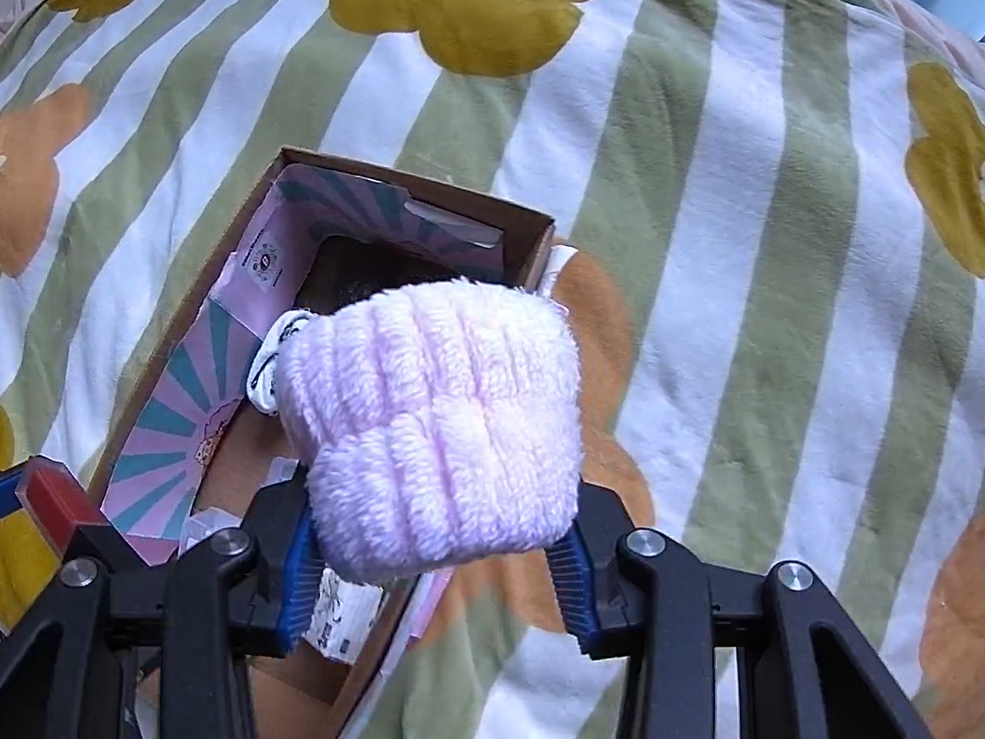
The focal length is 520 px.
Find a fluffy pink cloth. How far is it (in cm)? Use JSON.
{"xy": [438, 431], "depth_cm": 8.6}
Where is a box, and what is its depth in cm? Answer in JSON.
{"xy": [159, 377], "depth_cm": 25.4}
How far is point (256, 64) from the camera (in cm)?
40.1
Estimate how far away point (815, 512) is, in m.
0.24
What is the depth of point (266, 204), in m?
0.30
